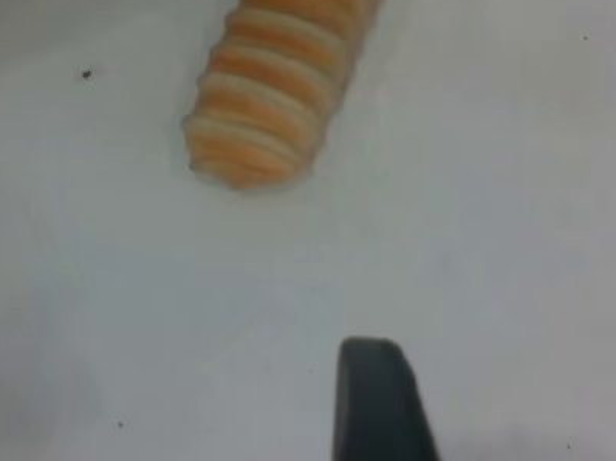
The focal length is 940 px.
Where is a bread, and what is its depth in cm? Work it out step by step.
Position in the image: (273, 85)
Edge pixels: (228, 18), (350, 72)
Span in the image = √((350 − 228)² + (72 − 18)²) = 133 px
Physical span ≈ 6.2 cm
Depth = focal length × physical span / span in the image = 940 × 6.2 / 133 = 43.8 cm
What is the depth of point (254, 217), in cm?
44.8
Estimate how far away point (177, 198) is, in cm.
45.7
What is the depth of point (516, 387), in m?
0.41
